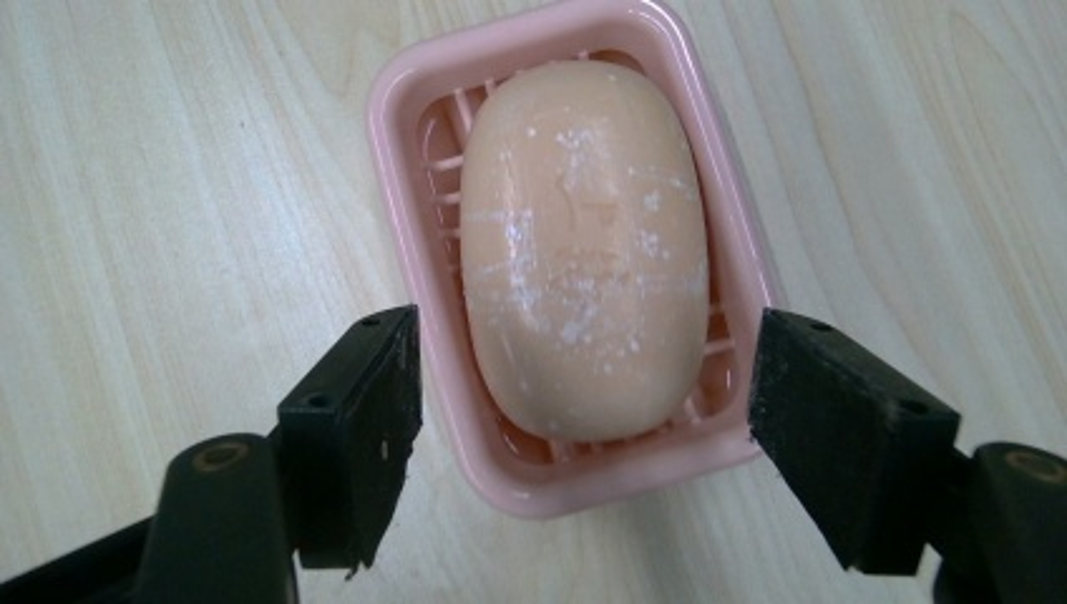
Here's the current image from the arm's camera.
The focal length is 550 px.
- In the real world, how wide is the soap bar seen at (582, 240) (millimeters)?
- Approximately 57 mm.
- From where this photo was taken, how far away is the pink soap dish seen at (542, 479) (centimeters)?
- The camera is 13.2 cm from the pink soap dish seen at (542, 479).
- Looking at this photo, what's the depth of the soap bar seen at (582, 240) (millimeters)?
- Its depth is about 121 mm.
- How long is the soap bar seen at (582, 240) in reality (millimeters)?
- About 89 mm, I think.
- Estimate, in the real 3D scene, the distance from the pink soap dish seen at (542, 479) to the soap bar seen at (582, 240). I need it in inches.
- Looks like 2.3 in.
